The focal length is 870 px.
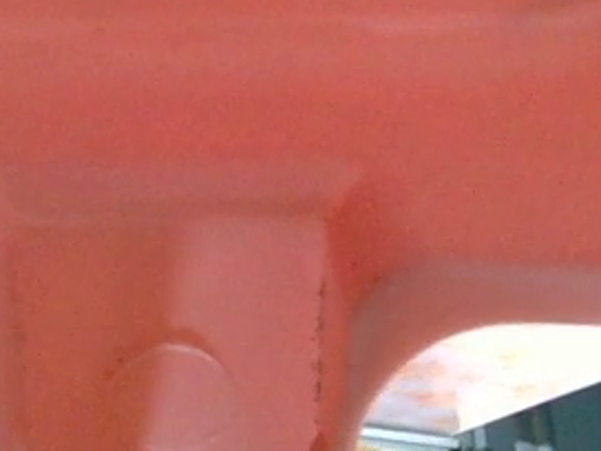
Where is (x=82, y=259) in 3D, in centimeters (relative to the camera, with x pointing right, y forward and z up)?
(-1.5, 5.9, -0.2)

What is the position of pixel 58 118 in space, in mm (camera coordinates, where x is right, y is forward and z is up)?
(-18, 63, 8)

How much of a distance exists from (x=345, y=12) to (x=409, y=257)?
0.03m

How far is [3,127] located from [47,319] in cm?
1.5

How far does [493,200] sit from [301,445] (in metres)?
0.02

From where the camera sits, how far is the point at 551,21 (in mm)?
77

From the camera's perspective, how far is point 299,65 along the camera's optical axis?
7.1 centimetres

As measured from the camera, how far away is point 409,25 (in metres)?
0.08

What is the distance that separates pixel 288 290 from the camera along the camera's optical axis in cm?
6.2

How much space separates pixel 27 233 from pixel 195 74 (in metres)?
0.02

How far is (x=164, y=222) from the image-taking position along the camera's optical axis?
2.32 inches

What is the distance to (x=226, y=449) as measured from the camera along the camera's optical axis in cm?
6.6

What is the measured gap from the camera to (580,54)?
0.247ft

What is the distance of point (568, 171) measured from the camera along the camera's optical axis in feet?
0.22

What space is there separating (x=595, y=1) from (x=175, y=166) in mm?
40

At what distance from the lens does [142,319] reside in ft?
0.20

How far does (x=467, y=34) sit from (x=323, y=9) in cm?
1.2

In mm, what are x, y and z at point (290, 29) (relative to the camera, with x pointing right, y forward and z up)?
(-1, 74, 17)
